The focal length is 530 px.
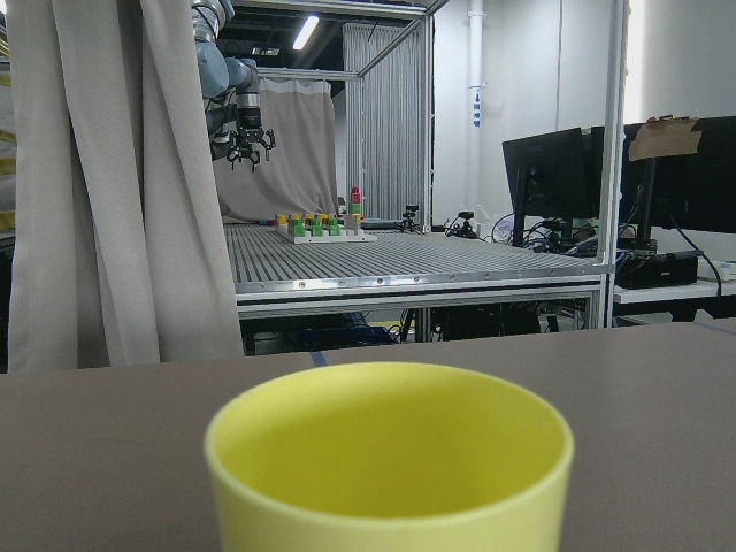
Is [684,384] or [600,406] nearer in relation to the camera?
[600,406]

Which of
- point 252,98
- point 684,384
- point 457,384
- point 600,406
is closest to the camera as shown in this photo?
point 457,384

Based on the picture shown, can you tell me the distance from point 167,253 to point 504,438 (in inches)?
32.99

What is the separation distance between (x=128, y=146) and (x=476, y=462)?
86.5 cm

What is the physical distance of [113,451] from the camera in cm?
28.8

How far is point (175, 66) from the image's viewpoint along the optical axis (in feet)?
2.881

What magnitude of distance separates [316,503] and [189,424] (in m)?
0.194

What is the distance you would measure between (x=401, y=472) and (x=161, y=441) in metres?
0.193

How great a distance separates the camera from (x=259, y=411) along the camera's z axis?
137 mm

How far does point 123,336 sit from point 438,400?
79.3 cm

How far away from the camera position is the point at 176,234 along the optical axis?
0.892 metres

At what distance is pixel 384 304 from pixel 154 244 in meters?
0.451

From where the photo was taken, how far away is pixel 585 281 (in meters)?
1.216

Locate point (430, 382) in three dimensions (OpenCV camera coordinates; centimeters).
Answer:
(1.8, 3.0, 15.6)

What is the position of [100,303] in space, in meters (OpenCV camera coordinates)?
(-0.453, 0.041, 0.905)

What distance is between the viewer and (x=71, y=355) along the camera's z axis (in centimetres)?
87.2

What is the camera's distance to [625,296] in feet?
4.167

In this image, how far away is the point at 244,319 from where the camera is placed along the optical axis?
3.331ft

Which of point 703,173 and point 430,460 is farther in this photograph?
point 703,173

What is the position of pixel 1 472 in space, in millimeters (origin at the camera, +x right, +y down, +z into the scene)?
(-183, 97, 266)

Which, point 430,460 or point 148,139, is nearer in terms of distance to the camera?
point 430,460

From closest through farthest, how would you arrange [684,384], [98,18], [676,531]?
[676,531], [684,384], [98,18]

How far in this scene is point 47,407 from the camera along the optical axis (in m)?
0.348
